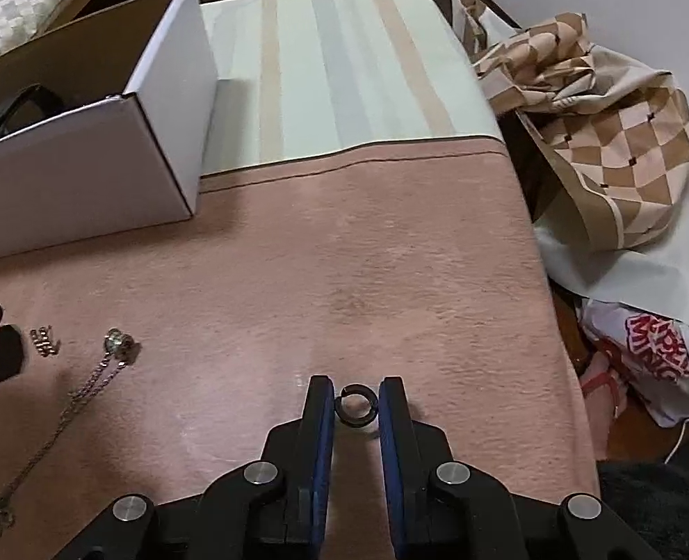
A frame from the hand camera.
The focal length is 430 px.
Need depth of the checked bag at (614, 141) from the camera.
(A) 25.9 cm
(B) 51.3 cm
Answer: B
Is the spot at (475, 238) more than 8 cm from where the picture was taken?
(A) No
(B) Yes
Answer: B
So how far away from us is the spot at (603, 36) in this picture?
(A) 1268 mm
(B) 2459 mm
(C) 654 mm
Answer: C
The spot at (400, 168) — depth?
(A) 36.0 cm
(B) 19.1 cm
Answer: B
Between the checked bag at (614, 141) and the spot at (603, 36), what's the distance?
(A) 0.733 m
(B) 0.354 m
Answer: B
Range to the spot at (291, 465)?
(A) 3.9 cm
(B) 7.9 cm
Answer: B
